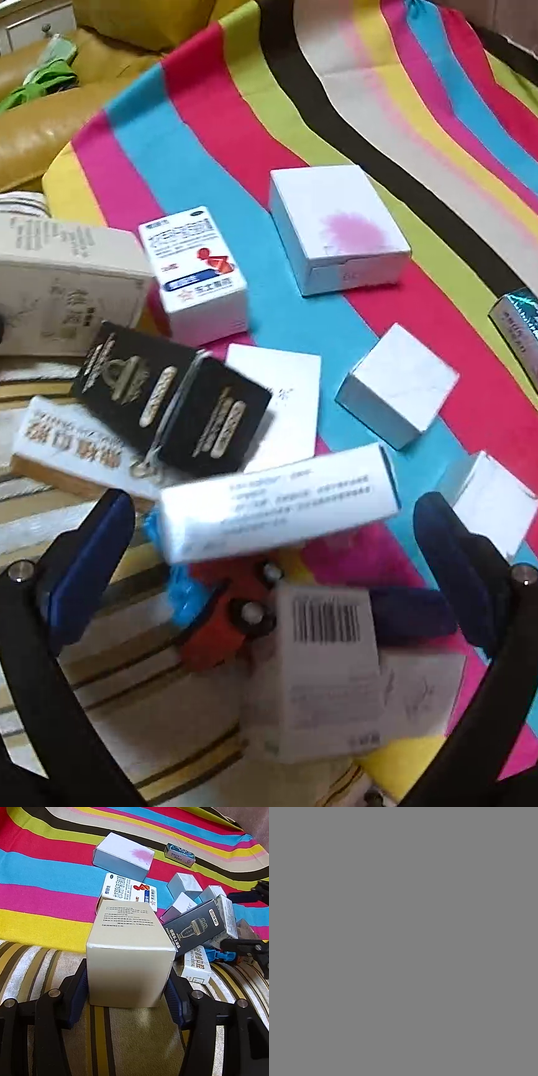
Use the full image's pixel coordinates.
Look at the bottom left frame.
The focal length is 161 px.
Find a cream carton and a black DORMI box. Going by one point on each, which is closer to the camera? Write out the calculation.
Cream carton: pixel (130, 956), depth ~ 8.4 cm
Black DORMI box: pixel (196, 927), depth ~ 15.8 cm
Depths: 8.4 < 15.8
Answer: cream carton
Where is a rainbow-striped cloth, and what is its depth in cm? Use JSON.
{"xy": [36, 869], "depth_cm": 20.9}
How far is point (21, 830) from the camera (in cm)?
22.1
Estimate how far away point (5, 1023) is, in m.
0.046
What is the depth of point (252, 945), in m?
0.129
